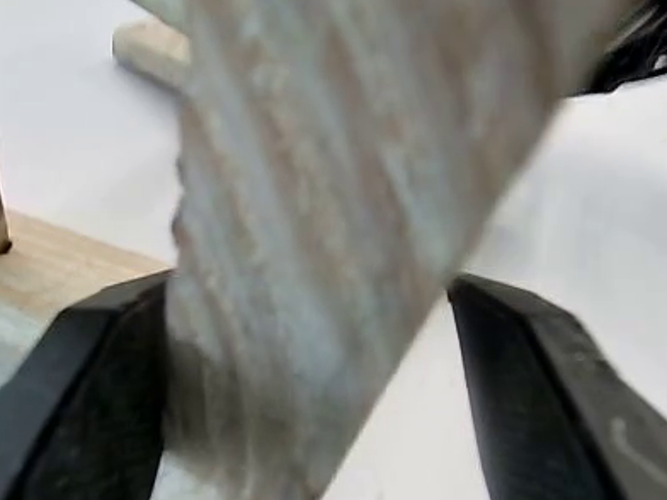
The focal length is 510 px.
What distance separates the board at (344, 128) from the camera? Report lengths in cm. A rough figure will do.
6 cm
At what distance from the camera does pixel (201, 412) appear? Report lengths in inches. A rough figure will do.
3 in
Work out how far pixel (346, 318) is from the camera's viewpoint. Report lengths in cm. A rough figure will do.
6 cm
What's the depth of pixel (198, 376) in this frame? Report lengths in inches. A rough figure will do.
3 in
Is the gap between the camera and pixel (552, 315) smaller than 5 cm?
No
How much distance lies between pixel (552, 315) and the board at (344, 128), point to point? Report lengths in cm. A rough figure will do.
4 cm
